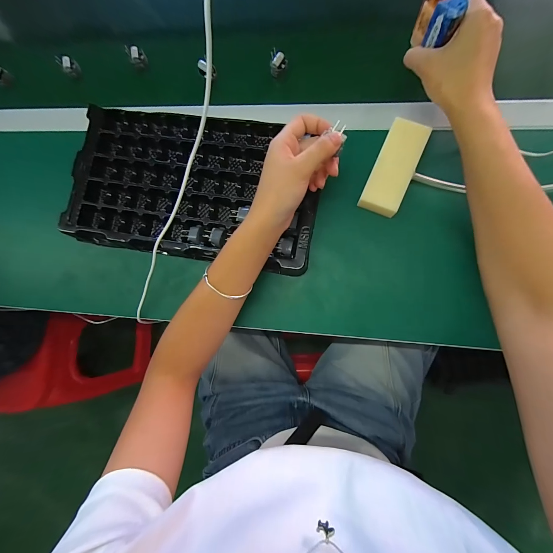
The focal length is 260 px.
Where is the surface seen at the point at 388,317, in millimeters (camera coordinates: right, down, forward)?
(146, 54, 338)

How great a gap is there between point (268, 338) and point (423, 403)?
695 millimetres

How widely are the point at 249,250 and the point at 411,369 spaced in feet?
1.318

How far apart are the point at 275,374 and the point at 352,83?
3.064 feet

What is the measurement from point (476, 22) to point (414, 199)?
0.604 feet

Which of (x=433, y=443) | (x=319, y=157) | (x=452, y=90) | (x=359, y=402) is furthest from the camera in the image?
(x=433, y=443)

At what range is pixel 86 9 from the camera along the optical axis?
1.175 m

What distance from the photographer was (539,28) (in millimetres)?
564

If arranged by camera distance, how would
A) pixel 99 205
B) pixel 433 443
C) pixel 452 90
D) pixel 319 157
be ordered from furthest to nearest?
pixel 433 443
pixel 99 205
pixel 452 90
pixel 319 157

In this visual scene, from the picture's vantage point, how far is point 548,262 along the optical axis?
0.780 ft

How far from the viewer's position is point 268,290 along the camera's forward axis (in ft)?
1.190

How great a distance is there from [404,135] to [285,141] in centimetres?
17.3

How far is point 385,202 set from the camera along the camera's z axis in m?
0.335

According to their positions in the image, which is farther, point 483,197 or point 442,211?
point 442,211

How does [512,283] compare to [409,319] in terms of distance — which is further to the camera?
[409,319]

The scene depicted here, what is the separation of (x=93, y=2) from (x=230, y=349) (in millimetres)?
1699

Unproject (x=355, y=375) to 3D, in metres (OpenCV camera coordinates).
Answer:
(0.150, 0.188, 0.492)

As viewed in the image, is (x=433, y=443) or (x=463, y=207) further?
(x=433, y=443)

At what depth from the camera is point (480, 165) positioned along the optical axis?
0.280 meters

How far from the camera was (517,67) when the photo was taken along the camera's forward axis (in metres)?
0.625

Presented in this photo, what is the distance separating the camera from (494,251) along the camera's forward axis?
0.909 feet

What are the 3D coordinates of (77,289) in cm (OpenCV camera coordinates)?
(-31.5, 2.0, 40.9)

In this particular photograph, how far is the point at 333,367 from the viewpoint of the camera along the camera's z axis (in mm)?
524
